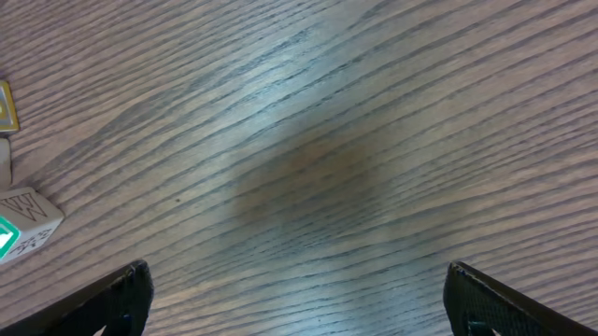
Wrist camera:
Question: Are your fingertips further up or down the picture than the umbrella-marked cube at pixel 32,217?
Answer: down

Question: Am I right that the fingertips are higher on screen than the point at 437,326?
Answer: yes

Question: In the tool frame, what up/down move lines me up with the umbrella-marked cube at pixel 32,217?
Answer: down by 3.1 cm

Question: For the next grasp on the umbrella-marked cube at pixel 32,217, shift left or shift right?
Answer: left

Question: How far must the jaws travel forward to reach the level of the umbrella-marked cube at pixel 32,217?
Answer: 7.7 cm

